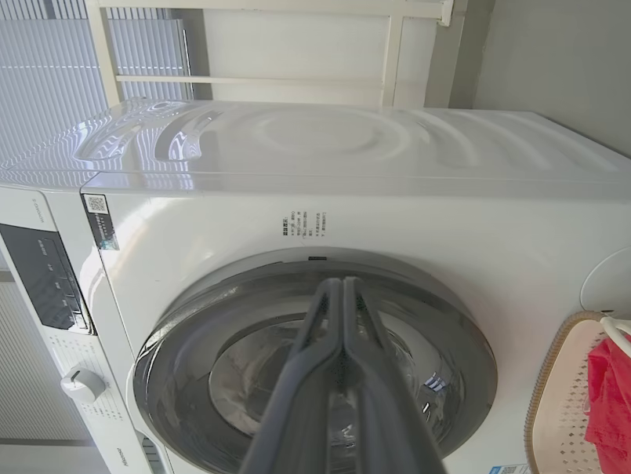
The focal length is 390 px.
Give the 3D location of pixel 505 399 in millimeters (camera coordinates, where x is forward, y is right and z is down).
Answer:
(540, 273, 233)

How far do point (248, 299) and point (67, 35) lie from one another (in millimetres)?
948

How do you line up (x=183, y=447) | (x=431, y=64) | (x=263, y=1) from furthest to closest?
(x=431, y=64) → (x=263, y=1) → (x=183, y=447)

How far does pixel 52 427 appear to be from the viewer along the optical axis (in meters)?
1.63

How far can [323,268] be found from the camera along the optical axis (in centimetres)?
37.1

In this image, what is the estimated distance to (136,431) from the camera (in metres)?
0.58

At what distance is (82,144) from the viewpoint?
47.2 centimetres

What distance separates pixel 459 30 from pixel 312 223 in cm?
76.6

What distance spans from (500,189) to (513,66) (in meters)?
0.56

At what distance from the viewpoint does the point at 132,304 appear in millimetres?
448

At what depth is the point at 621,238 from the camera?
38.8 cm

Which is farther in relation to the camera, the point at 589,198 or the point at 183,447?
the point at 183,447

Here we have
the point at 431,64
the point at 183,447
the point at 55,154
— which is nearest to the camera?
the point at 55,154

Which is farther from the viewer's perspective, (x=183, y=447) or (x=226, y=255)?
(x=183, y=447)

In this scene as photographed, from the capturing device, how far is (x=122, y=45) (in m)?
0.94

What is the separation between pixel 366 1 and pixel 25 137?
3.189 ft

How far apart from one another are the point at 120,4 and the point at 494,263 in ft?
3.00

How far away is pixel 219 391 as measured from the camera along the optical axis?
0.52m

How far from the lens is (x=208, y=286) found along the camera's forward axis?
405 millimetres

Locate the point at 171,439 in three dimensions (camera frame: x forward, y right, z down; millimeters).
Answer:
(504, -187, 262)

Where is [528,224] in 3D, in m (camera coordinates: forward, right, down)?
(0.379, 0.217, -0.012)

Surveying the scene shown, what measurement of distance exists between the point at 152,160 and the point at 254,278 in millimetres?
182

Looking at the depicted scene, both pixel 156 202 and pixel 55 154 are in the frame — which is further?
pixel 55 154
